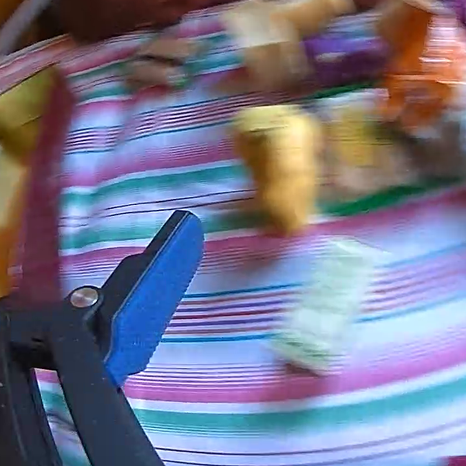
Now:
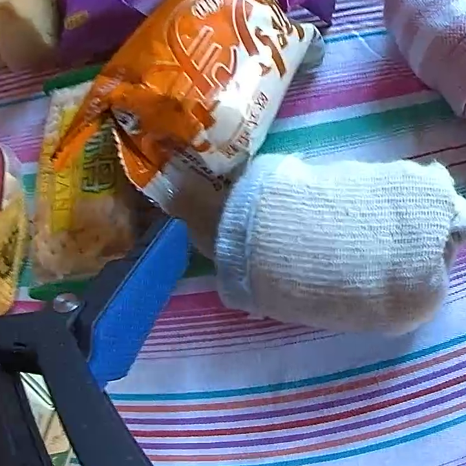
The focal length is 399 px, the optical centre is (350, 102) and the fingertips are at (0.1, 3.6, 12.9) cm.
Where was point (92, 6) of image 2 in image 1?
[334, 49]
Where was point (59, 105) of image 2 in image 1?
[331, 106]
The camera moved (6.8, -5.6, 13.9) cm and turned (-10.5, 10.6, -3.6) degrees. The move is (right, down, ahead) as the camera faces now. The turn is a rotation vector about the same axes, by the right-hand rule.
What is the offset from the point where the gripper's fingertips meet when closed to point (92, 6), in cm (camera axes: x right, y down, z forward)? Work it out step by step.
Match in image 1: (334, 49)
Lens distortion: too large to triangulate
Depth ≈ 17.2 cm
Right of the camera ≈ -13.4 cm
Down from the camera ≈ -5.0 cm
From the fingertips = (right, down, depth) - fingertips = (-13.4, -5.0, 17.2) - (0.1, 3.6, 12.9) = (-13.5, -8.6, 4.3) cm
If I closed now, would that point be between the fingertips? no
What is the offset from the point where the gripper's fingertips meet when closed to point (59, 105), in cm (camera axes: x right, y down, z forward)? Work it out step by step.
Match in image 1: (331, 106)
Lens distortion: too large to triangulate
Depth ≈ 15.0 cm
Right of the camera ≈ -13.6 cm
Down from the camera ≈ 0.1 cm
From the fingertips = (right, down, depth) - fingertips = (-13.6, 0.1, 15.0) - (0.1, 3.6, 12.9) = (-13.7, -3.5, 2.1) cm
If I closed now, would that point be between the fingertips? no
